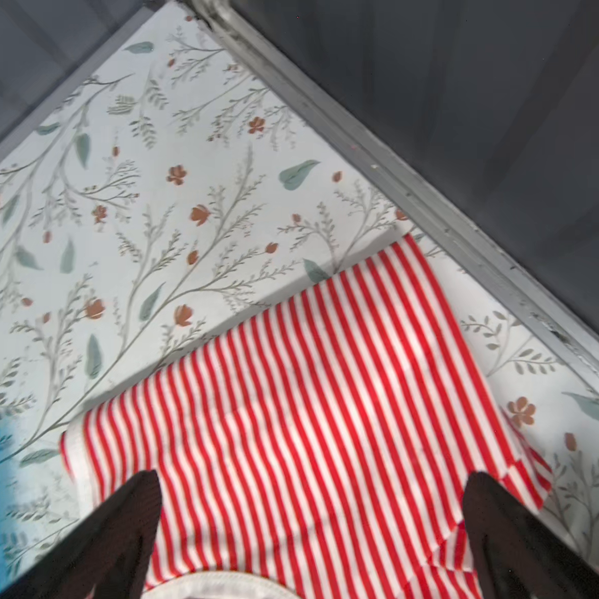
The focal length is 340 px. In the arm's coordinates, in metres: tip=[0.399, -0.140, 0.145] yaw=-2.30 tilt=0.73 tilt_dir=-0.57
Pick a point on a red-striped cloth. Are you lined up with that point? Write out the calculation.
Red-striped cloth: pixel (314, 434)
Spot straight below the gripper: (345, 437)
Offset right in the image ≈ -0.020 m
Offset up in the image ≈ 0.001 m
Image right, in the arm's axes = (cos(yaw), sin(yaw)) = (cos(-2.30), sin(-2.30)) = (-0.666, -0.746)
Image up, in the arm's axes = (-sin(yaw), cos(yaw)) = (0.746, -0.666)
Move = offset right * image right + offset up * image up = -0.020 * (-0.666, -0.746) + 0.001 * (0.746, -0.666) = (0.014, 0.014) m
New position = tip + move = (0.399, -0.140) + (0.014, 0.014) = (0.413, -0.126) m
Length of the move = sqrt(0.014^2 + 0.014^2) = 0.01980 m
Lined up (within 0.02 m)? 0.01980 < 0.02, so yes
